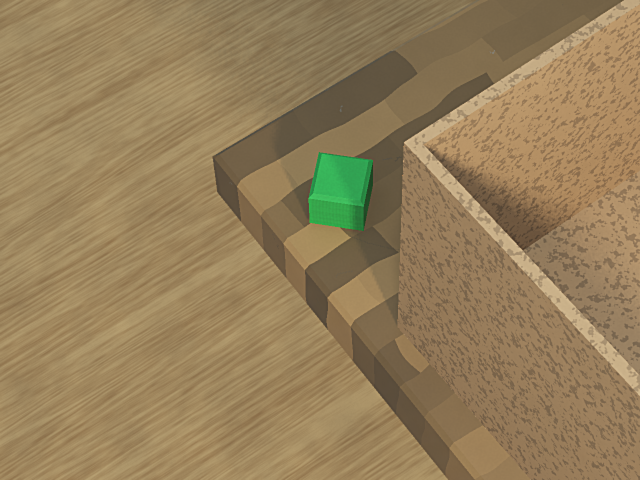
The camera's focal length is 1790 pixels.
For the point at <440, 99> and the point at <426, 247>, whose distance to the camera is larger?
The point at <440, 99>.

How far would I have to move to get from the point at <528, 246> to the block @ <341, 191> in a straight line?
72 millimetres.

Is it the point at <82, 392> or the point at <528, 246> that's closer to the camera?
The point at <528, 246>.

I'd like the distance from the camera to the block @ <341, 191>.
649 millimetres.

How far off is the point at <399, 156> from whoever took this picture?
681 millimetres.

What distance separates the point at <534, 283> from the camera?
515 millimetres.

